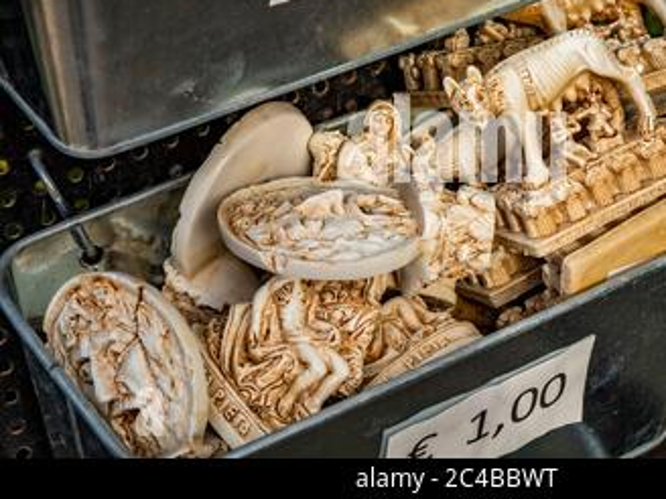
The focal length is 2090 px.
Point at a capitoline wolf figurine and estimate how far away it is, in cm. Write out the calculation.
Pixel: (543, 90)
Edges: (453, 108), (636, 69)
Span in pixels = √((636 - 453)² + (108 - 69)²) = 187 px
Physical span ≈ 5.1 cm
Distance from the camera = focal length × physical span / span in pixels = 2090 × 5.1 / 187 = 57.0 cm
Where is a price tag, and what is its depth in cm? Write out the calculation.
Pixel: (498, 412)
Edges: (386, 457), (585, 376)
Span in pixels = √((585 - 386)² + (457 - 376)²) = 215 px
Physical span ≈ 5.8 cm
Distance from the camera = focal length × physical span / span in pixels = 2090 × 5.8 / 215 = 56.4 cm
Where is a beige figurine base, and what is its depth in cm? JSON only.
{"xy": [652, 59], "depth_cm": 59.3}
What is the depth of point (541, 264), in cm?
57.4
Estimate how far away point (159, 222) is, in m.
0.56
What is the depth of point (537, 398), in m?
0.57
